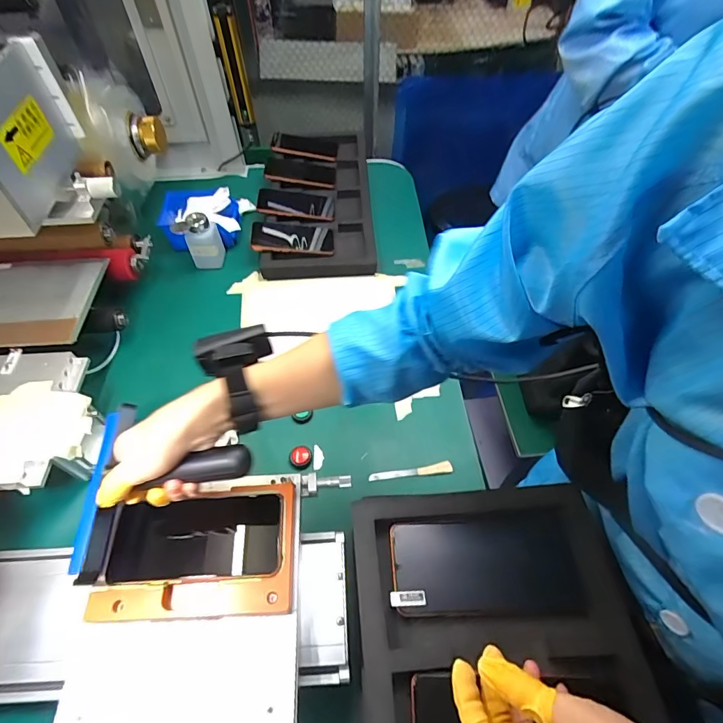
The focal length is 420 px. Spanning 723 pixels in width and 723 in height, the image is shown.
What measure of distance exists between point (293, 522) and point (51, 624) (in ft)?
0.802

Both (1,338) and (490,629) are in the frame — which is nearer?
(490,629)

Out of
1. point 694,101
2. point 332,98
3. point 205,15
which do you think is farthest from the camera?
point 332,98

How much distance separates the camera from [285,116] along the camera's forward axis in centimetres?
118.7

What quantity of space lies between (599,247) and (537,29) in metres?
1.288

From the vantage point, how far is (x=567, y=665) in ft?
1.117

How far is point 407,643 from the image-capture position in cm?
35.0

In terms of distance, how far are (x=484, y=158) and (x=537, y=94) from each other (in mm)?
217

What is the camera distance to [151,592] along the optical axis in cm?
38.3

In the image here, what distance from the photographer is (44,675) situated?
1.255 ft

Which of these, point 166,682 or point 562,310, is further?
point 166,682

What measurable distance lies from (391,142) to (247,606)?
1229 millimetres

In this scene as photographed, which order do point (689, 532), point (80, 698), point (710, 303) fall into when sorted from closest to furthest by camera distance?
1. point (710, 303)
2. point (689, 532)
3. point (80, 698)

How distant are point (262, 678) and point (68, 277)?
1.854ft

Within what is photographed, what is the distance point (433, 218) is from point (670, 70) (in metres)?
1.188

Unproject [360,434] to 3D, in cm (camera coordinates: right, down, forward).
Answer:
(-0.2, 10.4, 60.9)

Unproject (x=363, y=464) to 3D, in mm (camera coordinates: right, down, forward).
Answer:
(2, 142, 588)

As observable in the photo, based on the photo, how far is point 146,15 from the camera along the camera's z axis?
0.678 metres

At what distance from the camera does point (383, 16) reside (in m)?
0.982

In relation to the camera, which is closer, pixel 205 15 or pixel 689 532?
pixel 689 532

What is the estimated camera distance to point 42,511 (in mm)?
517

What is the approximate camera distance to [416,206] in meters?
0.929

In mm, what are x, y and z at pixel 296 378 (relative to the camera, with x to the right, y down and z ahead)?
(-56, 14, 359)
